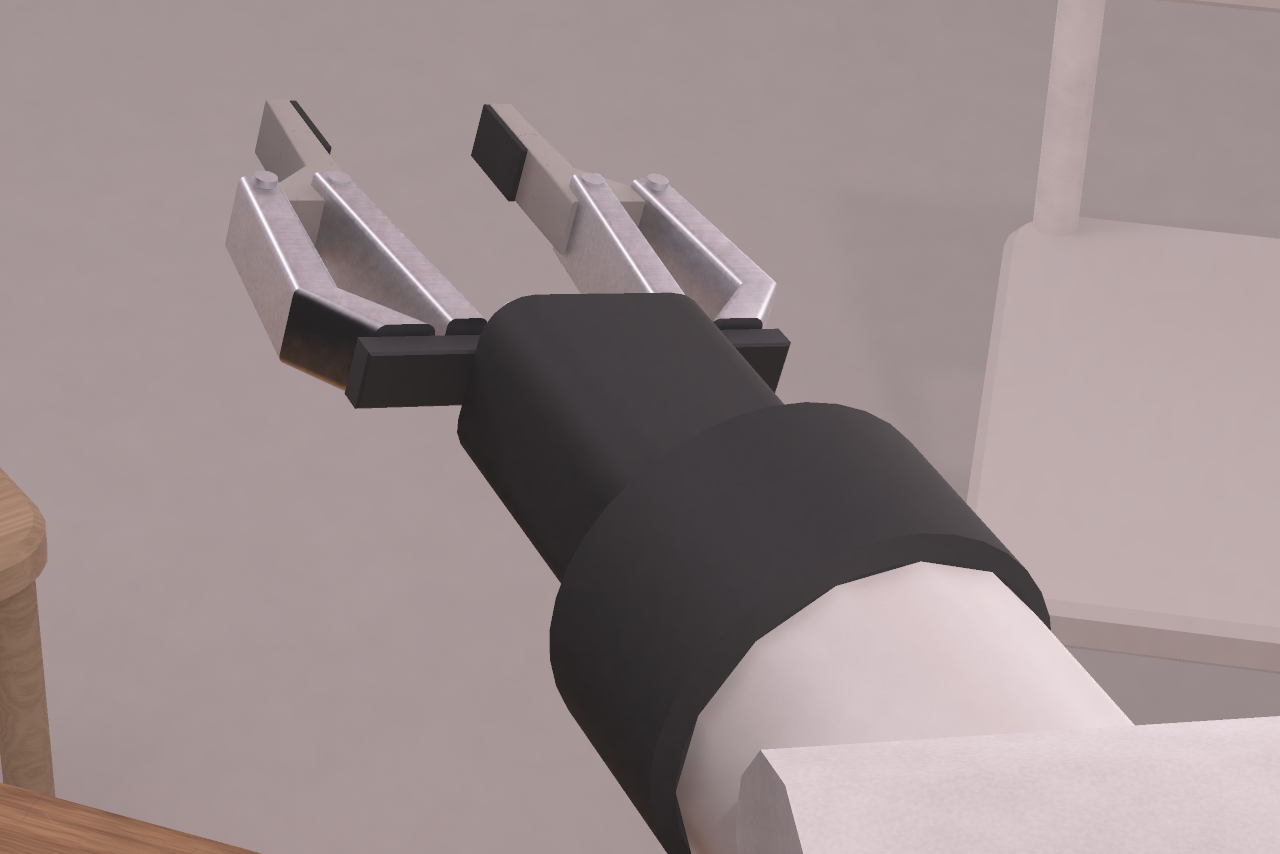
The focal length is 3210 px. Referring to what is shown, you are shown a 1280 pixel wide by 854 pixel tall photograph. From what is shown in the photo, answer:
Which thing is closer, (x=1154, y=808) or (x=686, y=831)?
(x=1154, y=808)

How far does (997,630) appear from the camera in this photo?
1.580ft

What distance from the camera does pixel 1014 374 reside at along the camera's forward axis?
1872 millimetres

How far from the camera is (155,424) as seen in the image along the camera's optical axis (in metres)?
2.62

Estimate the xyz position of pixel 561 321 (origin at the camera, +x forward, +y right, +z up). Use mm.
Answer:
(564, -14, 19)

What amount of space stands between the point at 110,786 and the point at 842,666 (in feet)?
5.99

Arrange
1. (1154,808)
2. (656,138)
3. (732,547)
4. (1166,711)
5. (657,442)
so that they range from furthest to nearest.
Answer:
(656,138), (1166,711), (657,442), (732,547), (1154,808)

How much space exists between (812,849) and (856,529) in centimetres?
7.8

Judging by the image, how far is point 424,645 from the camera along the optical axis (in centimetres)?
238.9

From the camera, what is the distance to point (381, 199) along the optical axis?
2938 mm

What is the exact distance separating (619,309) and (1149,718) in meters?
1.82

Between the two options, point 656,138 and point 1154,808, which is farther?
point 656,138

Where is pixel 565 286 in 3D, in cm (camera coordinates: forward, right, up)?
(282.1, -6.5, 12.3)

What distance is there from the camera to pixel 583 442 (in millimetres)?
540

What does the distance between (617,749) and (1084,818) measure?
0.10 meters

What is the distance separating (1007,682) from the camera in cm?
47.0

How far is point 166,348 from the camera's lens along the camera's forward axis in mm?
2717

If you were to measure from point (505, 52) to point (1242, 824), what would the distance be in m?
2.79

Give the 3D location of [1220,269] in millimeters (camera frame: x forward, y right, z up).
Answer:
(1979, 357, 97)

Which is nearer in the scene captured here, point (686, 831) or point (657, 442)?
point (686, 831)

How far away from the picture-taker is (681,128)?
3.07m

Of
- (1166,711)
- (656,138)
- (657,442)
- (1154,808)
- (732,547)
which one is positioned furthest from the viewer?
(656,138)
